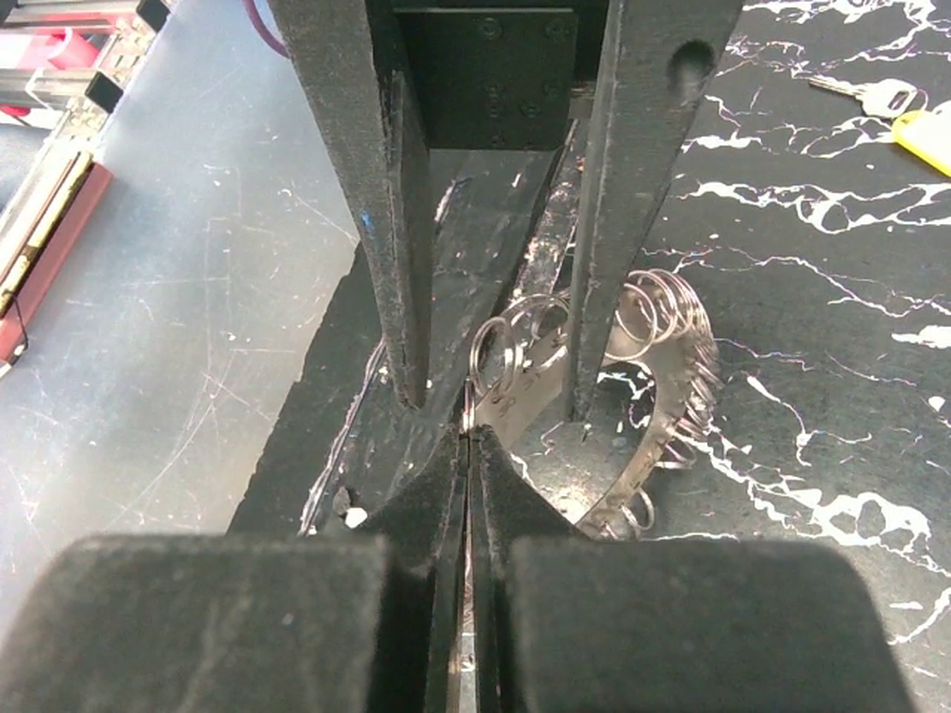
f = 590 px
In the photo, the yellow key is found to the right of the gripper.
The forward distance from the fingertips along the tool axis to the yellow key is twenty-one centimetres.
